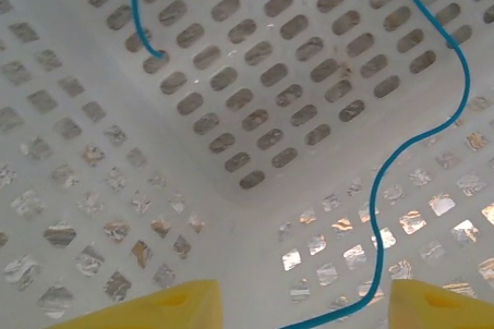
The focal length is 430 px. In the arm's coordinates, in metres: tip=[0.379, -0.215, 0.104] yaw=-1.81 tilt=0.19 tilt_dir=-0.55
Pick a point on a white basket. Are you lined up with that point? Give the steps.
White basket: at (239, 207)
Where the gripper would land: (292, 175)
Error right in the picture ≈ -0.022 m
Error up in the picture ≈ -0.012 m
Picture right, in the arm's axes = (cos(yaw), sin(yaw)) = (cos(-1.81), sin(-1.81)) = (-0.237, -0.972)
Picture up, in the arm's axes = (-sin(yaw), cos(yaw)) = (0.972, -0.237)
Move = error right × picture right + error up × picture up = -0.022 × (-0.237, -0.972) + (-0.012) × (0.972, -0.237) = (-0.006, 0.024) m
New position = tip + move = (0.379, -0.215) + (-0.006, 0.024) = (0.373, -0.191) m
Distance to move = √((-0.006)² + 0.024²) = 0.025 m
Lined up (within 0.02 m)? 0.025 ≥ 0.02, so no
